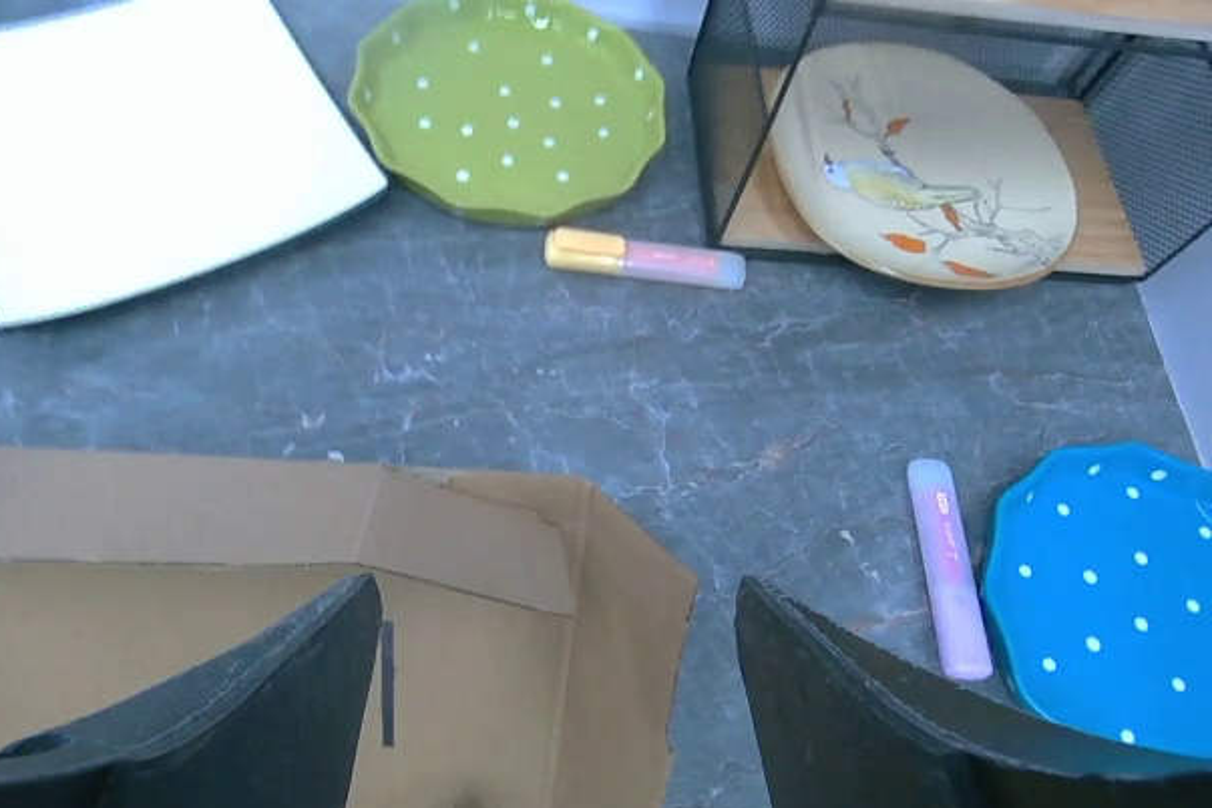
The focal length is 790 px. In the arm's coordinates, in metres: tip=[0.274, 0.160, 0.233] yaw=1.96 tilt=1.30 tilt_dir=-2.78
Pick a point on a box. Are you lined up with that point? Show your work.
Box: at (535, 694)
Spot straight below the gripper: (510, 723)
Error right in the image ≈ 0.009 m
Error up in the image ≈ 0.009 m
Image right, in the arm's axes = (cos(yaw), sin(yaw)) = (cos(1.96), sin(1.96)) = (-0.379, 0.925)
Image up, in the arm's axes = (-sin(yaw), cos(yaw)) = (-0.925, -0.379)
Move = error right × image right + error up × image up = 0.009 × (-0.379, 0.925) + 0.009 × (-0.925, -0.379) = (-0.012, 0.005) m
New position = tip + move = (0.274, 0.160) + (-0.012, 0.005) = (0.262, 0.165) m
Distance to move = √((-0.012)² + 0.005²) = 0.013 m
Lined up (within 0.02 m)? 0.013 < 0.02, so yes
